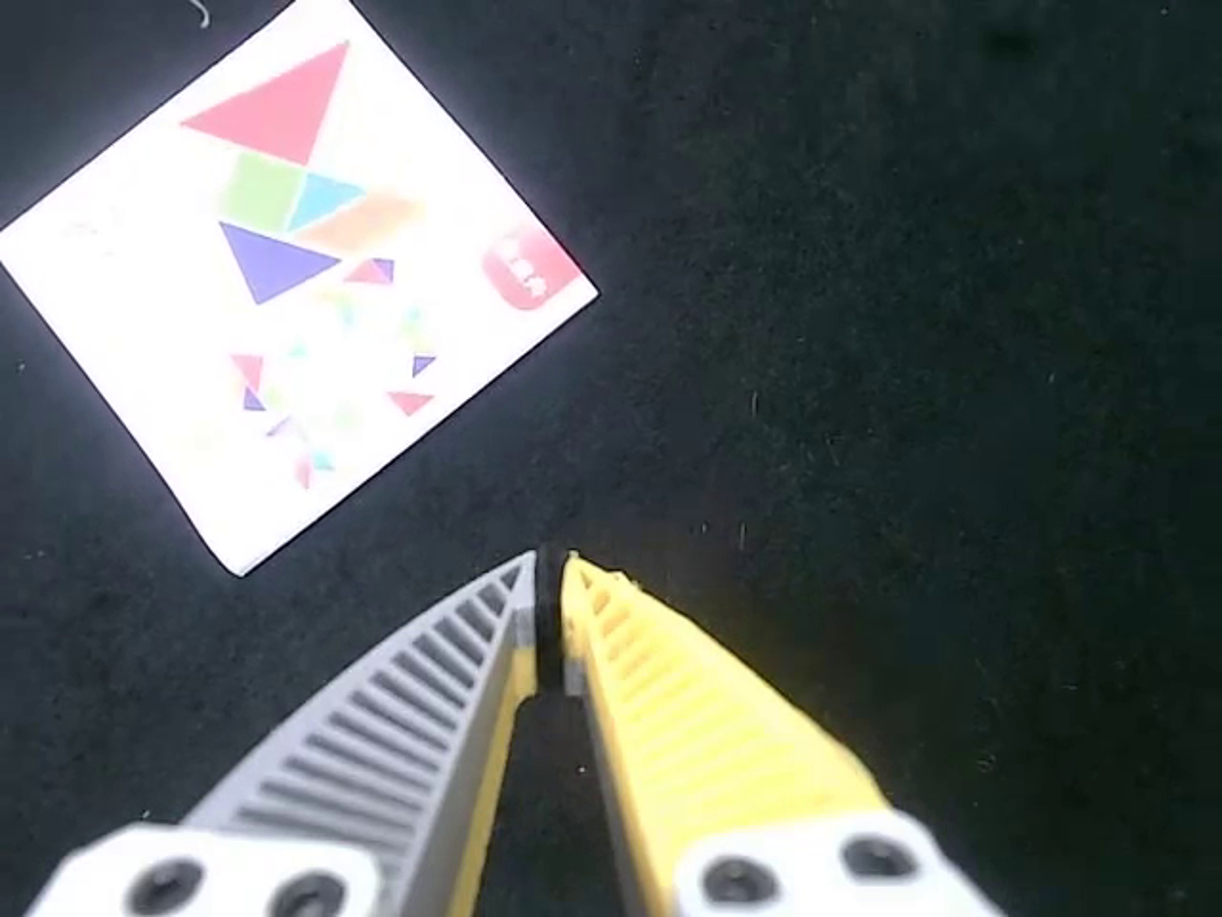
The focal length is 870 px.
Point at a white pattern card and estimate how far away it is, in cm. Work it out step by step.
Position in the image: (289, 268)
Edge pixels: (116, 409), (465, 136)
Apparent span = √((465 − 116)² + (409 − 136)²) = 443 px
Physical span ≈ 9.9 cm
Depth = focal length × physical span / apparent span = 870 × 9.9 / 443 = 19.4 cm
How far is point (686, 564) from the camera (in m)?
0.185
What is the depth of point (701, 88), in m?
0.199
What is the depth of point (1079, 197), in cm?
19.4
